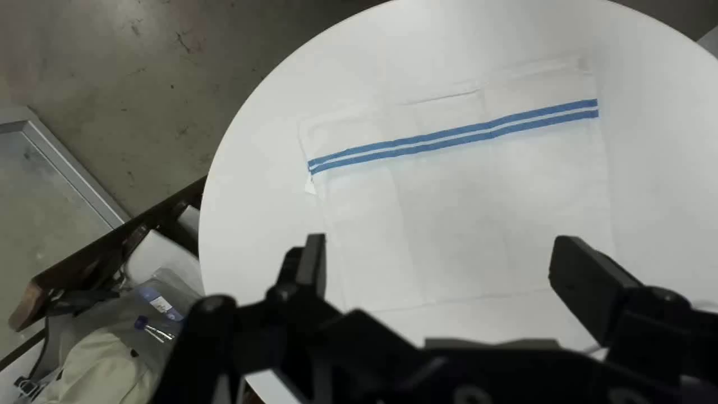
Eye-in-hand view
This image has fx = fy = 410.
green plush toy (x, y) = not found
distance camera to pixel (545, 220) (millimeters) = 596
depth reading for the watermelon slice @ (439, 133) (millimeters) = can't see any watermelon slice
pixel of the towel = (465, 204)
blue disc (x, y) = blue disc not found
